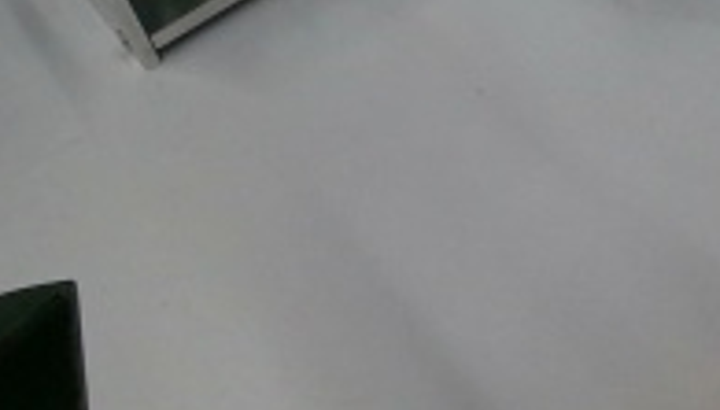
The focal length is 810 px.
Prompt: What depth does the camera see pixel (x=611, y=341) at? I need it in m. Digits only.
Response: 0.219

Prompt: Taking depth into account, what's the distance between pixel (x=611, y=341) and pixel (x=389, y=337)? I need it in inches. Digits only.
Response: 2.5

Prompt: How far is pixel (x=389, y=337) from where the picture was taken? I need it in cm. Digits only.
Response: 23.1

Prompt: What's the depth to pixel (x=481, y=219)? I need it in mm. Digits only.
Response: 249

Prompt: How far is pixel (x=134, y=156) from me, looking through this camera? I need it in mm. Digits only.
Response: 288

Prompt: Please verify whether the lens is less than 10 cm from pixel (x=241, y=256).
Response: no

